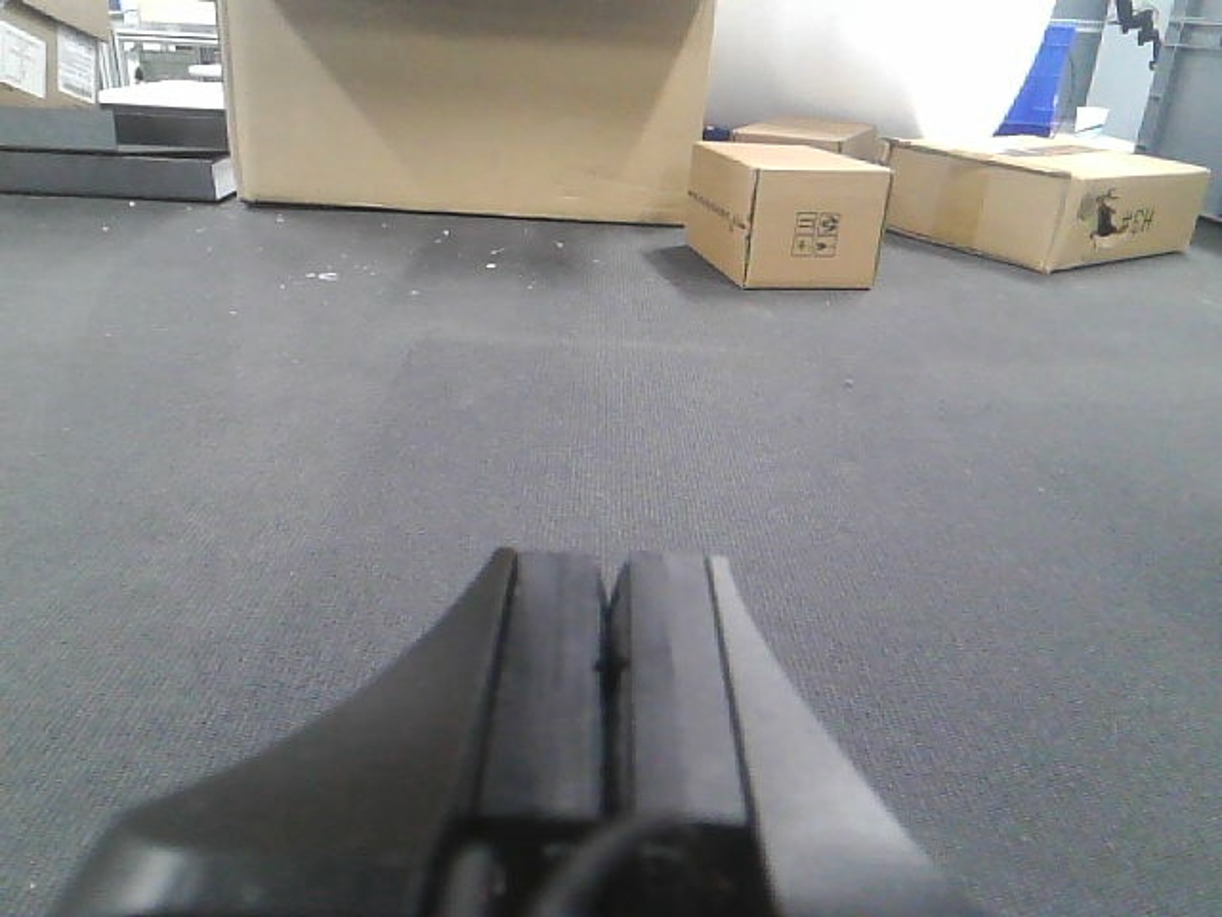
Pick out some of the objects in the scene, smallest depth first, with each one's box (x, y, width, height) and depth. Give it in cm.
small cardboard box: [687, 143, 205, 145], 72.2 cm
small cardboard box: [888, 138, 321, 135], 84.1 cm
large cardboard box: [221, 0, 493, 224], 89.9 cm
small cardboard box: [731, 118, 147, 44], 93.8 cm
white plastic sheet: [708, 0, 346, 138], 100.6 cm

